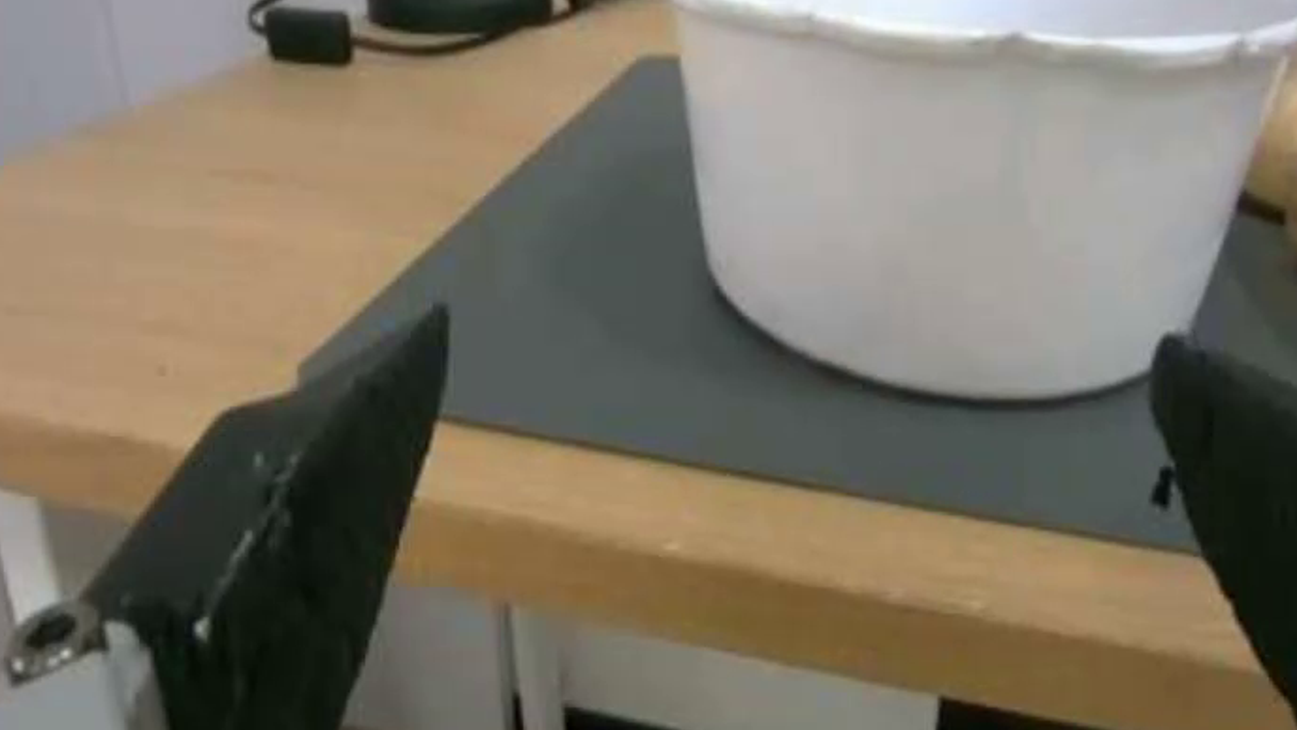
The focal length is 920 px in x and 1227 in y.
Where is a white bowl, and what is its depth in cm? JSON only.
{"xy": [974, 132], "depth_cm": 25.6}
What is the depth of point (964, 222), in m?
0.269
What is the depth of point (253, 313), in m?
0.346
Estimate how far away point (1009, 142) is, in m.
0.255
